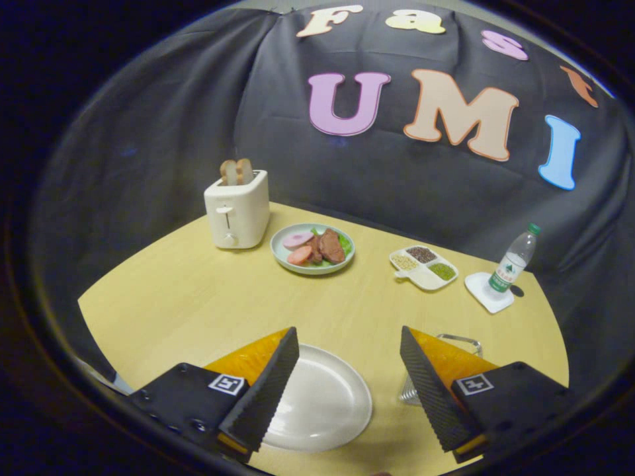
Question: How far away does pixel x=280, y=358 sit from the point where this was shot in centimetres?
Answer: Estimated at 9.9 cm.

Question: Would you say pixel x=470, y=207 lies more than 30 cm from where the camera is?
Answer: yes

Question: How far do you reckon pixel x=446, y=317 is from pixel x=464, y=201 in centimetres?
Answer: Somewhere around 44.9 cm.

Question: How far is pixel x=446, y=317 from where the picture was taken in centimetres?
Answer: 34.3 cm, roughly.

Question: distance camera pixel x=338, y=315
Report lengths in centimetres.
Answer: The camera is 36.5 cm from pixel x=338, y=315.

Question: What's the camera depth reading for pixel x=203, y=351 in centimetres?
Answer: That's 26.8 cm.

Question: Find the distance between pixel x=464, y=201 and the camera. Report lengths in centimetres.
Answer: Its depth is about 56.9 cm.

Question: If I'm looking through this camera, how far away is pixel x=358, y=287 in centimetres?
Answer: Roughly 43.2 cm.

